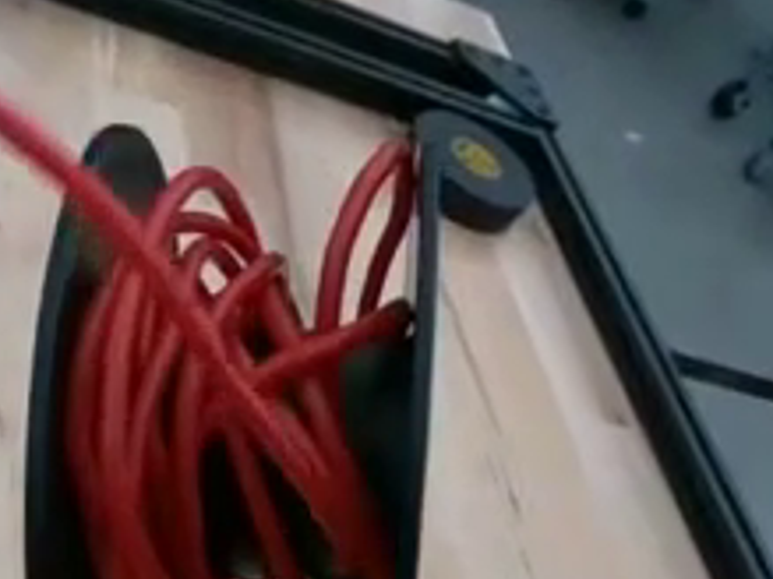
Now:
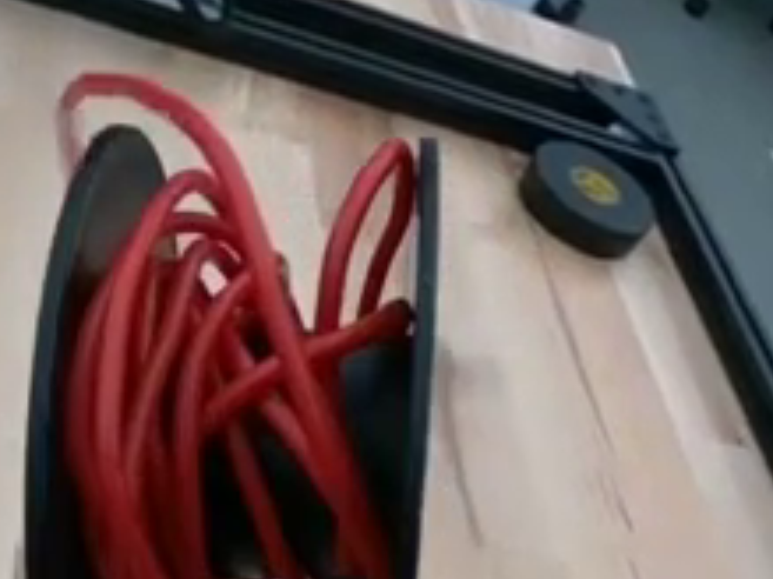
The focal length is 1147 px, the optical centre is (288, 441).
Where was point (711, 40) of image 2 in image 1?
[568, 19]
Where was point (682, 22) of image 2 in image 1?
[541, 0]
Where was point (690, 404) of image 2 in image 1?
[574, 384]
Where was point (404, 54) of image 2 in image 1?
[281, 15]
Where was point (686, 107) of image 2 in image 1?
[553, 83]
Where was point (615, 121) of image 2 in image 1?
[494, 93]
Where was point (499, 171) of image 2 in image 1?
[379, 140]
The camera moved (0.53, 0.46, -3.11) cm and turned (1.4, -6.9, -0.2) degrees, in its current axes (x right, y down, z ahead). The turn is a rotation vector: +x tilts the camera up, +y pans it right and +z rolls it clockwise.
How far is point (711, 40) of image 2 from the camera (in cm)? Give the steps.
Same point in image 1: (568, 19)
Lens distortion: small
Without the rotation = (568, 19) rotated by (-1.4, 6.9, 0.2) degrees = (718, 37)
Parallax in x = 718 − 711 = 7 px, too small to triangulate
Estimated depth ≈ 316.3 cm
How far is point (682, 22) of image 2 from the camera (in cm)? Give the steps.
Same point in image 1: (541, 0)
Lens distortion: small
Without the rotation = (541, 0) rotated by (-1.4, 6.9, 0.2) degrees = (689, 18)
Parallax in x = 689 − 682 = 7 px, too small to triangulate
Estimated depth ≈ 318.1 cm
